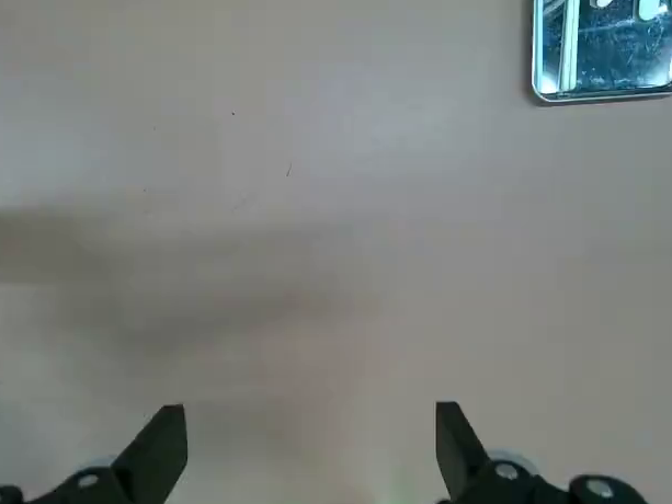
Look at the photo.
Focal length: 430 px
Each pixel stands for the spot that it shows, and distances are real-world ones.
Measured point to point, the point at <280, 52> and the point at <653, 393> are 70.0 cm apart.
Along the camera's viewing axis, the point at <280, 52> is 52.2 cm out.
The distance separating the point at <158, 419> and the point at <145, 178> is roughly 47.0 cm.
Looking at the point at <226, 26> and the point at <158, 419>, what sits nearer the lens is the point at <158, 419>.
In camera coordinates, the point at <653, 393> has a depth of 60.5 cm.
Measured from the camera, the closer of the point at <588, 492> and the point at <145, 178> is the point at <588, 492>.
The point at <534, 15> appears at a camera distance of 51.2 cm.
